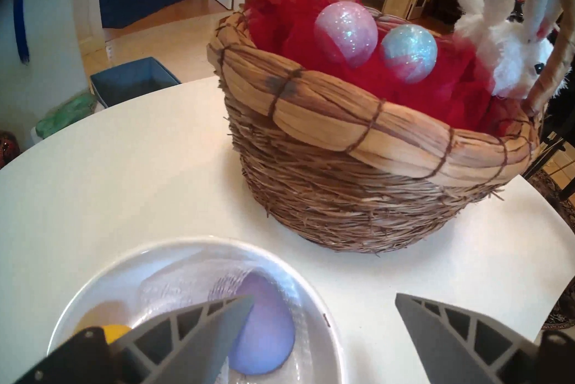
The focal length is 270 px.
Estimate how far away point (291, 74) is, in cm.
11.4
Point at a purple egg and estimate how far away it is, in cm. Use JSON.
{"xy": [262, 348], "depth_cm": 13.1}
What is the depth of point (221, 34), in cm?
13.9
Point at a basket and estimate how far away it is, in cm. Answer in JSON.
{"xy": [352, 169], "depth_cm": 13.1}
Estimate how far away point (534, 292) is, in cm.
24.0
